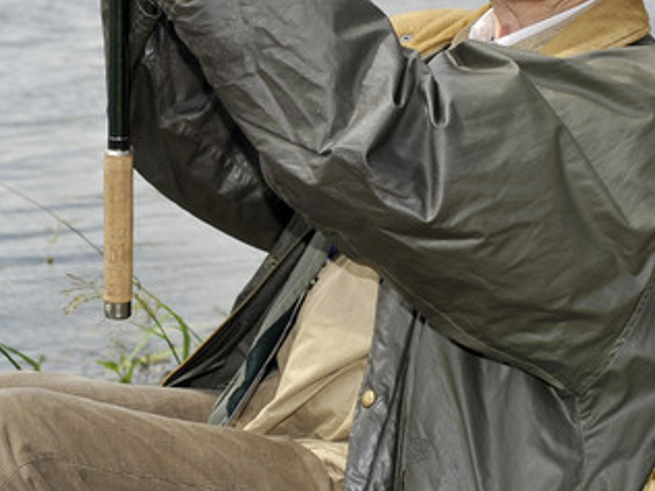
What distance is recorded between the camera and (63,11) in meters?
11.4

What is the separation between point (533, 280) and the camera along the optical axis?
1.98 m

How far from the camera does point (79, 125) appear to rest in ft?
27.0

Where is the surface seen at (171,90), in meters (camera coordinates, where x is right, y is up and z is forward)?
(-0.23, 0.23, 2.57)

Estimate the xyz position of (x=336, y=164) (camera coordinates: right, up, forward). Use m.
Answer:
(0.01, 0.09, 1.90)

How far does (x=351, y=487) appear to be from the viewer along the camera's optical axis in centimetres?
209

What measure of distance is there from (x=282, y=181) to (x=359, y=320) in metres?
0.40

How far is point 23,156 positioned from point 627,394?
575 centimetres

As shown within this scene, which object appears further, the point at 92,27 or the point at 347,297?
the point at 92,27

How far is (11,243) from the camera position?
6.32 m

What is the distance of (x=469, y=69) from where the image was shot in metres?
2.04

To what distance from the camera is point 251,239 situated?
2.82m

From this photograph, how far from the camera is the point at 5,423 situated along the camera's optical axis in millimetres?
2032

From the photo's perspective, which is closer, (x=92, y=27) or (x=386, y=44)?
(x=386, y=44)

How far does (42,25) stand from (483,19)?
8586mm

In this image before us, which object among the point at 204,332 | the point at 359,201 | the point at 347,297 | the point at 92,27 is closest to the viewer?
the point at 359,201

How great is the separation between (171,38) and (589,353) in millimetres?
814

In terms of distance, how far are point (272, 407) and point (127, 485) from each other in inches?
11.7

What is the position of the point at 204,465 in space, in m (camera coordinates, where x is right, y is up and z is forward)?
(-0.15, -0.26, 2.16)

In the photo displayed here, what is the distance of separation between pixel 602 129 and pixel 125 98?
2.24 ft

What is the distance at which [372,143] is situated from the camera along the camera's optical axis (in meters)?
1.89

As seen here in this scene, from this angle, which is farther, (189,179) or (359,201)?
(189,179)

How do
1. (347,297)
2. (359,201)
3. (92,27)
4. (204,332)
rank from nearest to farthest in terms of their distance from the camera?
1. (359,201)
2. (347,297)
3. (204,332)
4. (92,27)
